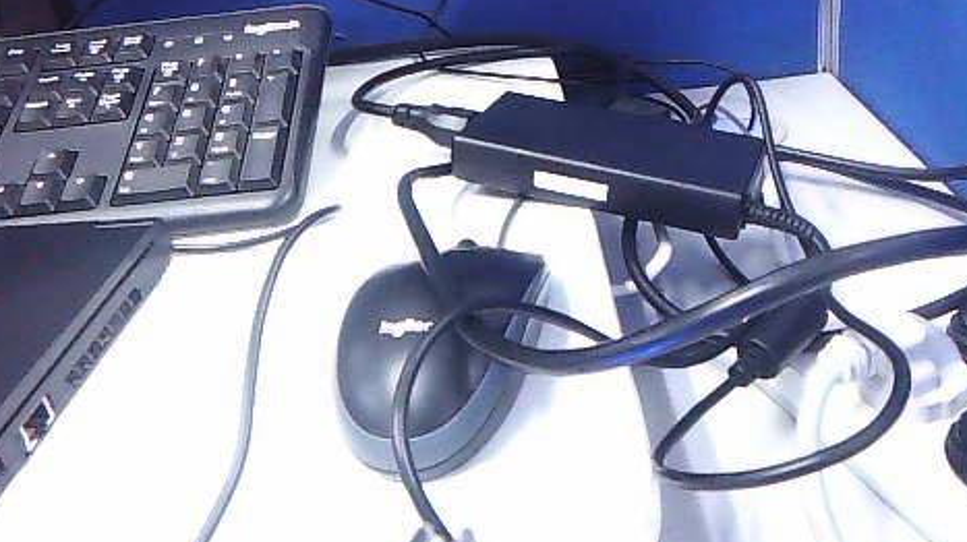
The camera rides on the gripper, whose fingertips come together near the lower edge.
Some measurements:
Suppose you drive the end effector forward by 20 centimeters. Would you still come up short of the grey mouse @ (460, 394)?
nope
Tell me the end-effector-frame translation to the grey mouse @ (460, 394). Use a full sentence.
Move the gripper 1.3 centimeters to the left, 10.9 centimeters down and 12.9 centimeters forward.
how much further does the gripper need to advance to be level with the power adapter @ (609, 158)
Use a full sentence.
Moving straight along its axis, the tool tip reaches the level of the power adapter @ (609, 158) after 28.1 centimeters.
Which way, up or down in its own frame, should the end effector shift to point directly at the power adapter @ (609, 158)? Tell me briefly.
The gripper should go down.
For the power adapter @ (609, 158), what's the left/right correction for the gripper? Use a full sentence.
Relative to the jaws, the side-to-side position of the power adapter @ (609, 158) is 3.7 centimeters to the right.
